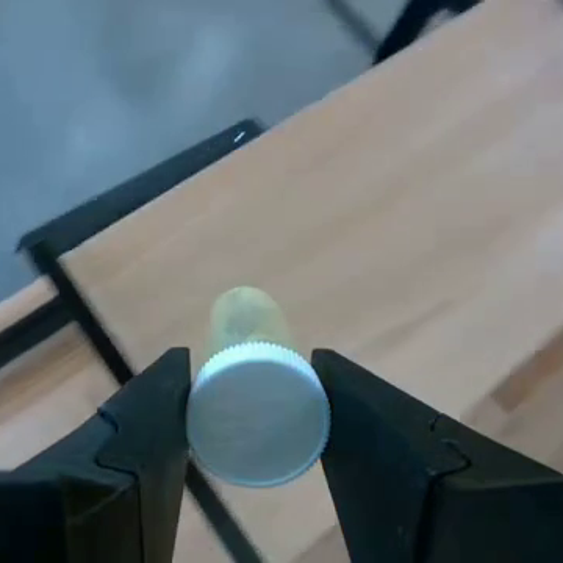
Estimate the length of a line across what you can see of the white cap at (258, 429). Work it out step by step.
Actual size ~ 2.7 cm
Endpoints: (258, 343), (258, 485)
Size in pixels = 485 - 343 = 142 px
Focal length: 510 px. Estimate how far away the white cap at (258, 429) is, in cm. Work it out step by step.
Distance from the camera = focal length * actual size / size in pixels = 510 * 2.7 / 142 = 9.7 cm
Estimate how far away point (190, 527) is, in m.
0.378
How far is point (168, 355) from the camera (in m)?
0.099
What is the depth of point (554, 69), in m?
0.333
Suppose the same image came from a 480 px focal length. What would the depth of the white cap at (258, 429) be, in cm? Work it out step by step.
Distance from the camera = focal length * actual size / size in pixels = 480 * 2.7 / 142 = 9.1 cm
